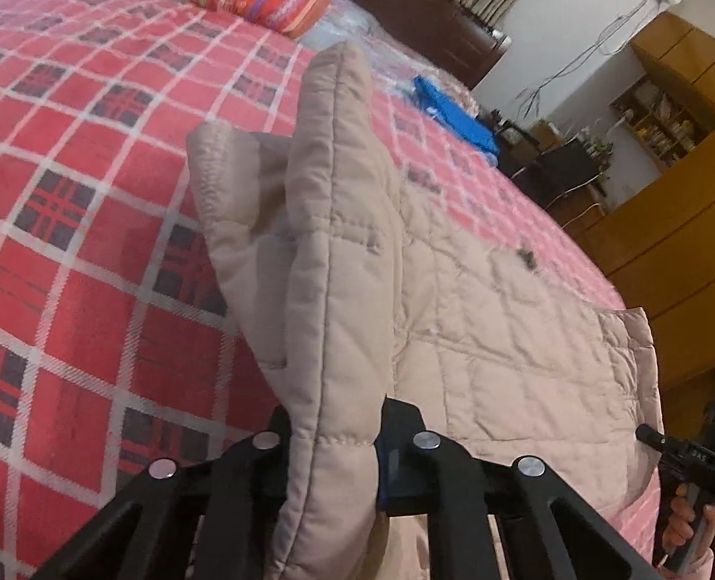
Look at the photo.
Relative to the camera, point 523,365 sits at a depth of 23.8 centimetres.
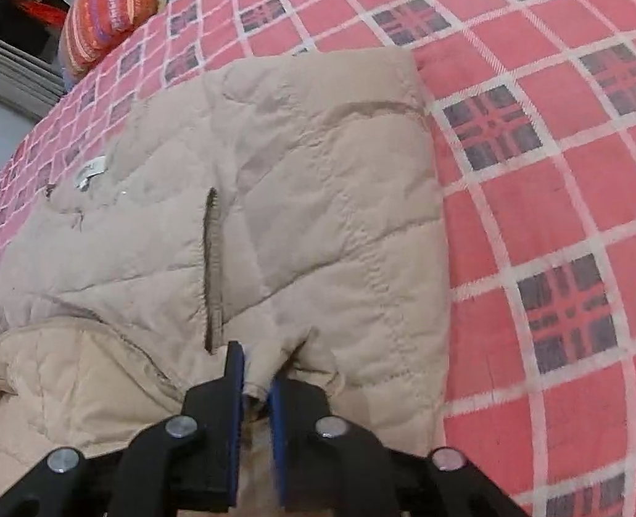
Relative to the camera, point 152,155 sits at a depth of 26.5 centimetres.
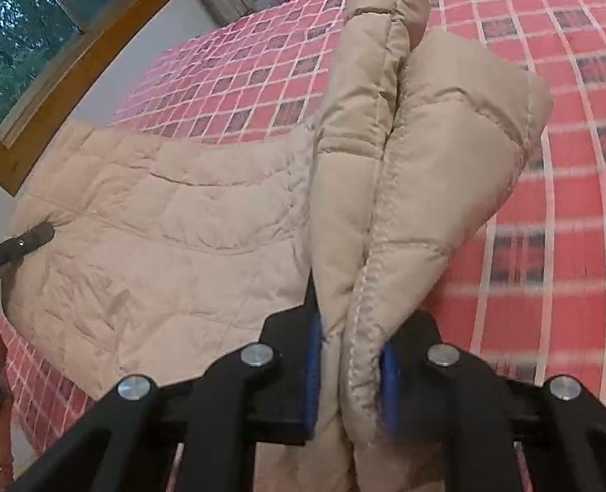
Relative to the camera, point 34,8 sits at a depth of 133.0 centimetres.
